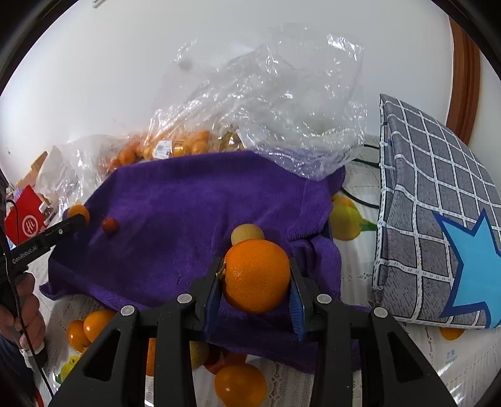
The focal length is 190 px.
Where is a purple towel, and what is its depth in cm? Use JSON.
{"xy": [178, 211], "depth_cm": 21.5}
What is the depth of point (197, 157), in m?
0.246
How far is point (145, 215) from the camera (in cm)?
22.0
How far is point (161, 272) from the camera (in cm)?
15.7
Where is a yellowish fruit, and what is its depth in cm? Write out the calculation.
Position in the image: (247, 231)
Opposite edges: (231, 236), (261, 229)
Apparent size = sqrt((261 - 231)^2 + (236 - 229)^2) = 31 px
Physical size: about 2.5 cm
Distance = focal length * physical size / apparent size = 190 * 2.5 / 31 = 15.3 cm
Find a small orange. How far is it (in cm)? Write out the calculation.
Position in the image: (258, 271)
Opposite edges: (225, 274), (290, 278)
Apparent size = sqrt((290 - 225)^2 + (278 - 274)^2) = 65 px
Physical size: about 3.6 cm
Distance = focal length * physical size / apparent size = 190 * 3.6 / 65 = 10.5 cm
